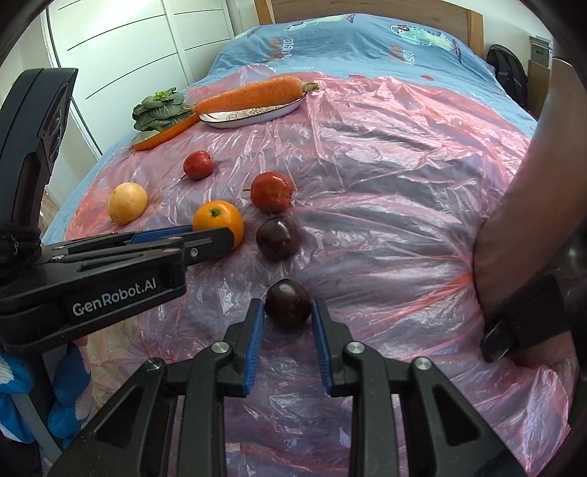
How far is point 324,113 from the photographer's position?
0.822 ft

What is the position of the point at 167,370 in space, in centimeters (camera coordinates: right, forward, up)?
(-4.4, 6.5, -4.6)

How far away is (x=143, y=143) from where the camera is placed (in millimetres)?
329

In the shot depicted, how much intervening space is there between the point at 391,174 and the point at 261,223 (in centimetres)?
11.2

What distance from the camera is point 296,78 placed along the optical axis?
11.24 inches

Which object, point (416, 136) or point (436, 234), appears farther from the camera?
point (416, 136)

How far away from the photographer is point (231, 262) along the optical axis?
153 millimetres

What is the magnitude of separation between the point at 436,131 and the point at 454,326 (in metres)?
0.211

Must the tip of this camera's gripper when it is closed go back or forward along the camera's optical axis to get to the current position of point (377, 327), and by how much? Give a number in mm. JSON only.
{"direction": "back", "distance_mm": 20}

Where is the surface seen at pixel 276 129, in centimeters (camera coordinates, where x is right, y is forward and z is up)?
(-1.2, 24.7, 14.1)

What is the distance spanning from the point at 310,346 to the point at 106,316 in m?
0.097

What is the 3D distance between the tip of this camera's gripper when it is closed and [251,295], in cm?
2.4

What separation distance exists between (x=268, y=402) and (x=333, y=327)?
0.174ft

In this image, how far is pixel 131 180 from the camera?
25.4 cm

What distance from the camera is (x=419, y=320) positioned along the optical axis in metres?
0.105

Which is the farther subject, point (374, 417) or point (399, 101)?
point (399, 101)

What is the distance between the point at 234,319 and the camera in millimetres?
128

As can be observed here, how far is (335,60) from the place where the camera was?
1.891 ft

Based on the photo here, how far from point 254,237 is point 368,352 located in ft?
0.374

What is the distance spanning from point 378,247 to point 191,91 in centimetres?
59.3

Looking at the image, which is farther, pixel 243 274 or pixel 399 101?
pixel 399 101

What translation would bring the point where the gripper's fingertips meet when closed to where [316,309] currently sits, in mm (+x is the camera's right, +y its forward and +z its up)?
(14, -20, 5)

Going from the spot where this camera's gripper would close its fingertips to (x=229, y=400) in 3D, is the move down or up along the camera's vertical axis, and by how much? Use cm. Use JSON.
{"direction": "down", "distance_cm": 4.6}

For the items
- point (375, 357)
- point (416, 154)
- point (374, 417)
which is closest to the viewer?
point (374, 417)

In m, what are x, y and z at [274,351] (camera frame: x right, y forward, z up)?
(-0.006, 0.113, -0.057)

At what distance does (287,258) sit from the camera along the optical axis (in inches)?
5.84

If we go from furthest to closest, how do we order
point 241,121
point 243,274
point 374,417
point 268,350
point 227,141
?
point 241,121 → point 227,141 → point 243,274 → point 268,350 → point 374,417
